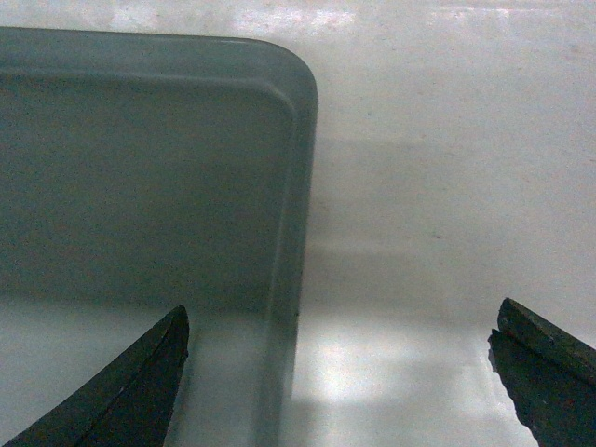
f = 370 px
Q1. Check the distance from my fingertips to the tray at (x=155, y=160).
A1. 9.4 centimeters

